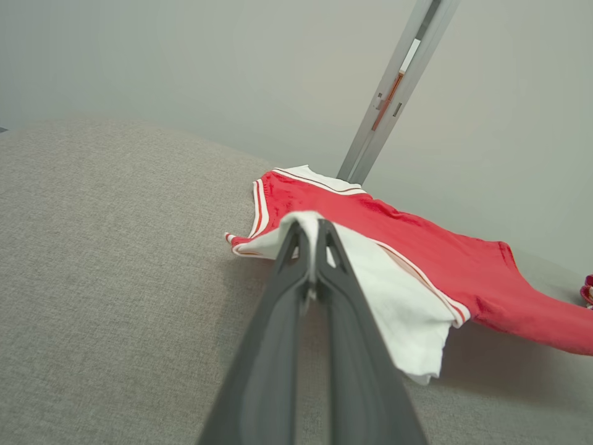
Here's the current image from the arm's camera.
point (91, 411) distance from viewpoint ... 17.2 cm.
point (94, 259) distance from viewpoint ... 24.1 cm.
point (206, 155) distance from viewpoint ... 44.0 cm.
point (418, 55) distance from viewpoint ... 66.4 cm.
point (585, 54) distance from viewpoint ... 63.8 cm.
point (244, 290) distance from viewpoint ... 26.6 cm.
